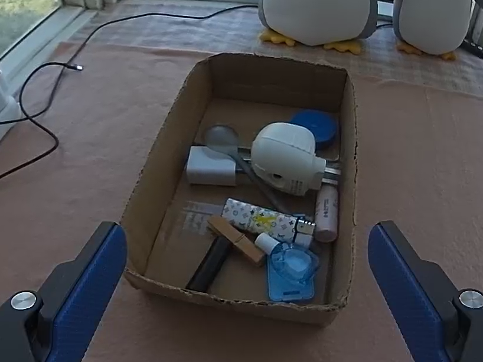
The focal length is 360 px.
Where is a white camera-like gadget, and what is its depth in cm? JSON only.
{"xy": [287, 157], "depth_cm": 30.6}
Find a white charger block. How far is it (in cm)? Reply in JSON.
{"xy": [209, 166], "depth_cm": 33.6}
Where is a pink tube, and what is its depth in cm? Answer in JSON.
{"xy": [327, 211], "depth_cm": 29.8}
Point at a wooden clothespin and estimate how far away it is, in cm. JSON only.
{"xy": [237, 238], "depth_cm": 28.9}
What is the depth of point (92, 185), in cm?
35.4
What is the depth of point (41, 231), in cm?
31.2
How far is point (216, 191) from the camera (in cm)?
34.2
